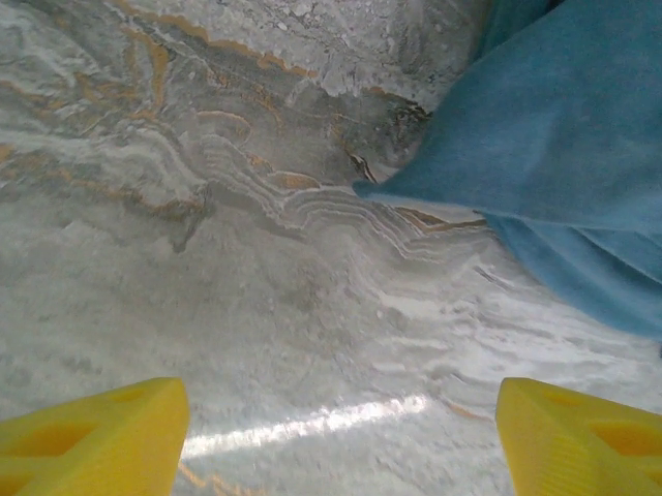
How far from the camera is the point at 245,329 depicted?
0.13 metres

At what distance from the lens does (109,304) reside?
11.8cm

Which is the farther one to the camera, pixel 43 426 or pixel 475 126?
pixel 475 126

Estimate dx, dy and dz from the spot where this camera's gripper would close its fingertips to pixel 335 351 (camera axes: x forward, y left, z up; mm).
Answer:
(51, 1, -2)

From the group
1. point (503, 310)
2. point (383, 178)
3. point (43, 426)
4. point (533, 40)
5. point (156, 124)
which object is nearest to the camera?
point (43, 426)

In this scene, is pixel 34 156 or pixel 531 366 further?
pixel 531 366

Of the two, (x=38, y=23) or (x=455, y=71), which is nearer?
(x=38, y=23)

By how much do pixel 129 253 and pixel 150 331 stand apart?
0.02 meters

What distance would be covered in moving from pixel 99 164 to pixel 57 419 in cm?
7.1

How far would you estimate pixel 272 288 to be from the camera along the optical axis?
134 mm

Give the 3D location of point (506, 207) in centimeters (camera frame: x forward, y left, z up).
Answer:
(10.3, -4.3, 1.1)

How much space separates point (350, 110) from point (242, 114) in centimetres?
3.6

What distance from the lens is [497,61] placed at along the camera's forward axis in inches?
3.89

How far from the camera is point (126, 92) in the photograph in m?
0.12

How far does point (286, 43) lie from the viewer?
129mm

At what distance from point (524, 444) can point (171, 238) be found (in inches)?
4.17

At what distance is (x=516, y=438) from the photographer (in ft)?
0.28

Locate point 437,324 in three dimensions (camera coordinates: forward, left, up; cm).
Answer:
(15.8, -3.9, -3.0)

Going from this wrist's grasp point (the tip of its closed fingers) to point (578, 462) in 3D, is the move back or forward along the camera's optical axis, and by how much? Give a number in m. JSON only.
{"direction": "back", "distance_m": 0.029}

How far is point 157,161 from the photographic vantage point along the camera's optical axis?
11.9cm

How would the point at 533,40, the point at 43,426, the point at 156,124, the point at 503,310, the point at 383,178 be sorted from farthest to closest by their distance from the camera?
1. the point at 503,310
2. the point at 383,178
3. the point at 156,124
4. the point at 533,40
5. the point at 43,426

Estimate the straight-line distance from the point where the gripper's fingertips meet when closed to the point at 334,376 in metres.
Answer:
0.05

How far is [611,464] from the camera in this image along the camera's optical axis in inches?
2.27

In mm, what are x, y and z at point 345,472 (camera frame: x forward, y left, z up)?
(149, -4, -83)

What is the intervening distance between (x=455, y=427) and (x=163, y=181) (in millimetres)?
144

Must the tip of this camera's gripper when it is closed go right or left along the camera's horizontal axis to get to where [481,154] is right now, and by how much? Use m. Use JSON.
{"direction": "right", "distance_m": 0.034}

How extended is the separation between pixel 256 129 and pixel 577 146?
9.1 centimetres
